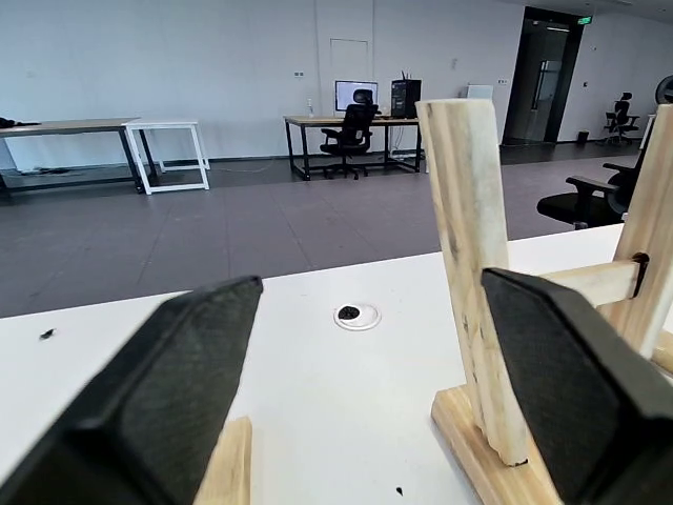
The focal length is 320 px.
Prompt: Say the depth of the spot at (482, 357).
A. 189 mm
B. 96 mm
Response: A

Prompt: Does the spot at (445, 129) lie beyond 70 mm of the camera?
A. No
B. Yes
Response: B

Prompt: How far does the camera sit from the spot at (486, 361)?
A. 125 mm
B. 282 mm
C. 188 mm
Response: C

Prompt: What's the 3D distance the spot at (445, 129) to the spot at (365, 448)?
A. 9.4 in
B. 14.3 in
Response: A

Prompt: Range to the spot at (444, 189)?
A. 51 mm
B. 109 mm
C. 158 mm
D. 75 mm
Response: C

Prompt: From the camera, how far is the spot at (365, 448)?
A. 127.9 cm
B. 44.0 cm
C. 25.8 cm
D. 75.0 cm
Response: C

